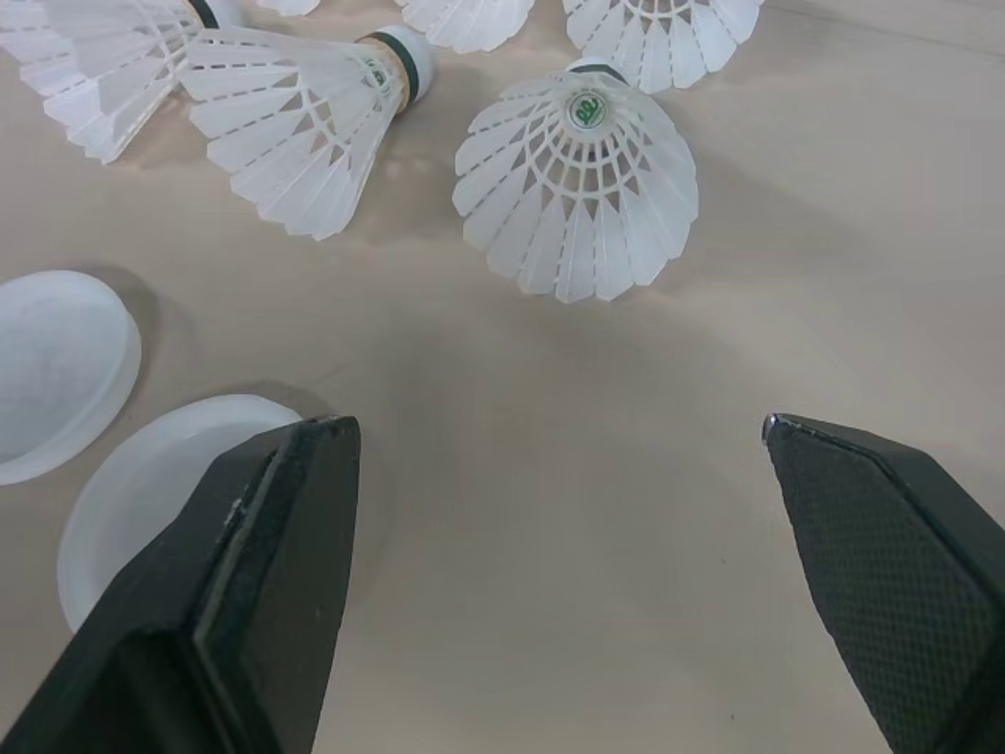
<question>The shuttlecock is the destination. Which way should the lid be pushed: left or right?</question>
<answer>Right</answer>
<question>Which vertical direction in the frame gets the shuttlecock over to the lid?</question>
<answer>Down</answer>
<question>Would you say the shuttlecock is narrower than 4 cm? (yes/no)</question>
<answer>No</answer>
